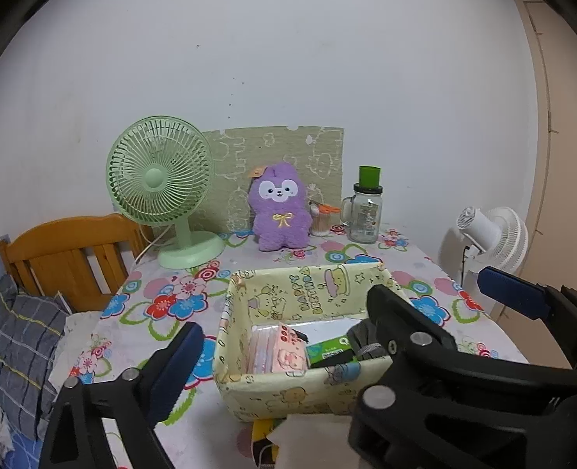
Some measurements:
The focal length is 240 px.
What is the Euclidean distance between the spot at (109, 240) and the spot at (114, 400) in inches?

~28.1 inches

What distance separates the spot at (364, 213) from the camera in inches?

The depth is 21.5 inches.

In this image, is the spot at (119, 350) over 7 inches away from the camera? Answer yes or no.

yes

Need the closer of the spot at (359, 197) and the spot at (114, 400) to the camera.

I'd say the spot at (114, 400).

Give the 3D distance separating the spot at (364, 213) and the spot at (221, 376). I need it in inches.

I get 19.0 inches.

Please determine whether the spot at (375, 177) is closer to the camera than the spot at (221, 376). Answer yes or no.

no

What distance separates the spot at (375, 177) from the spot at (119, 350) in inches?

My estimate is 23.8 inches.

Say the depth of the spot at (109, 240). I need it in inches.

Roughly 22.6 inches from the viewpoint.

